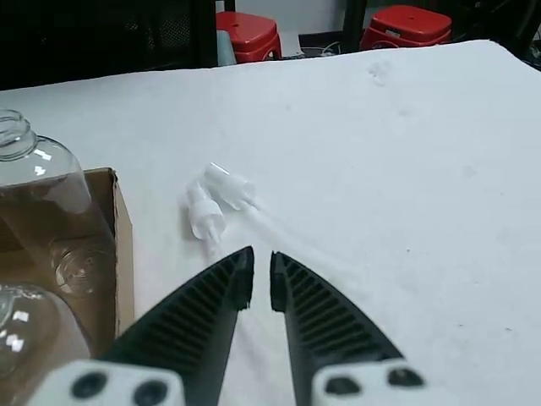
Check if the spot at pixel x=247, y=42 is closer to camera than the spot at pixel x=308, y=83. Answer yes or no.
No.
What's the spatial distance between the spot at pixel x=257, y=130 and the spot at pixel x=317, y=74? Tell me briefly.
It comes to 13cm.
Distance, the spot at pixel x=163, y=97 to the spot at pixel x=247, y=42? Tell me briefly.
Straight line: 94cm.
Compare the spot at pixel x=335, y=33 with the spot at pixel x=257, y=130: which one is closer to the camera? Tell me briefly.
Looks like the spot at pixel x=257, y=130.
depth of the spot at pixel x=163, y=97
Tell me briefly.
About 43cm.
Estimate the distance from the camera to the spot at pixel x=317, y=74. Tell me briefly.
Roughly 47cm from the viewpoint.
